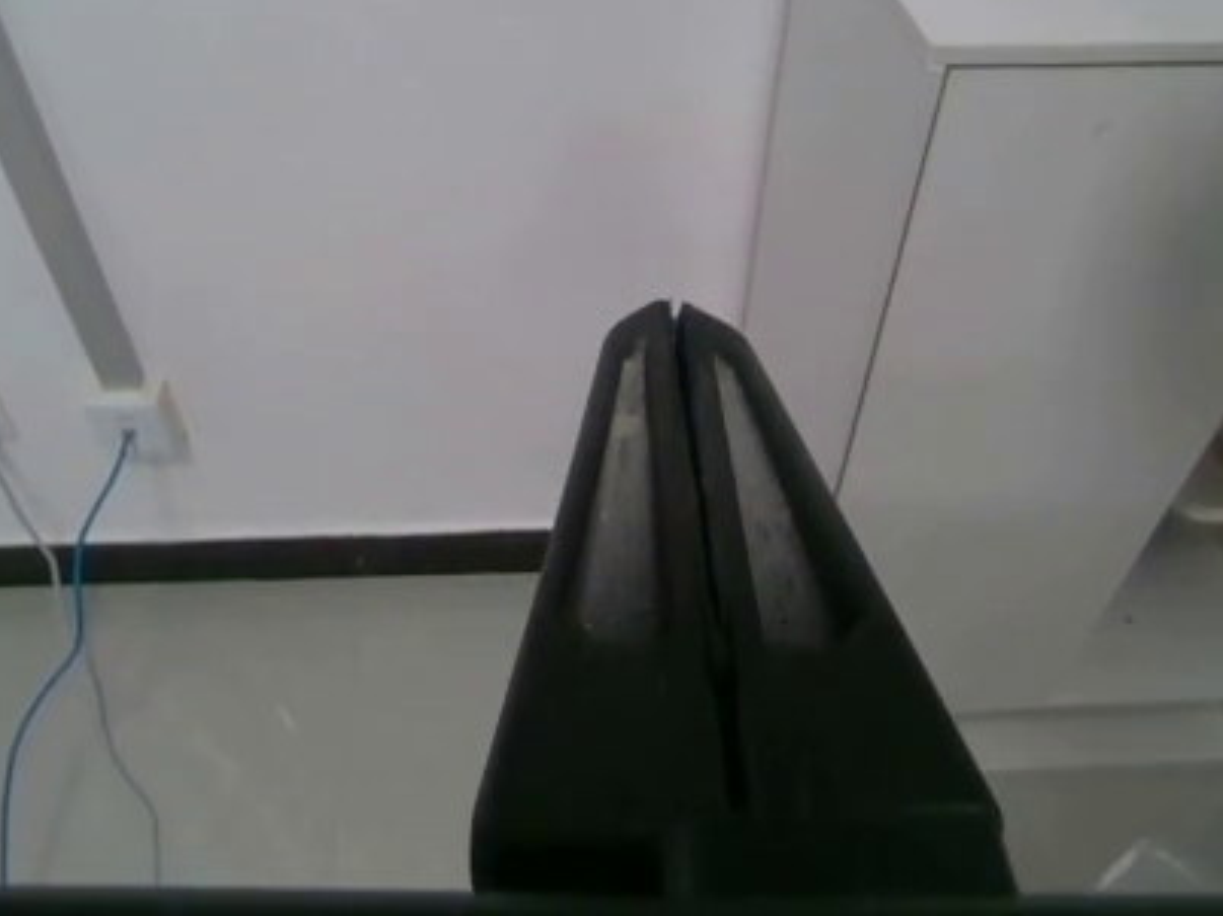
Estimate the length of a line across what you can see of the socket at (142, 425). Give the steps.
True size ≈ 7.7 cm
Endpoints: (97, 435), (181, 418)
Apparent size = √((181 - 97)² + (435 - 418)²) = 86 px
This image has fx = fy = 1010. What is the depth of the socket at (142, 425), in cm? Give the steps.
Distance from the camera = focal length × true size / apparent size = 1010 × 7.7 / 86 = 90.4 cm
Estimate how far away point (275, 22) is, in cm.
69.5
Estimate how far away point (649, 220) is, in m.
0.83
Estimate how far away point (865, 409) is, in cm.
58.8
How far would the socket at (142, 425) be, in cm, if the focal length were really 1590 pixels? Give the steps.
Distance from the camera = focal length × true size / apparent size = 1590 × 7.7 / 86 = 142.4 cm
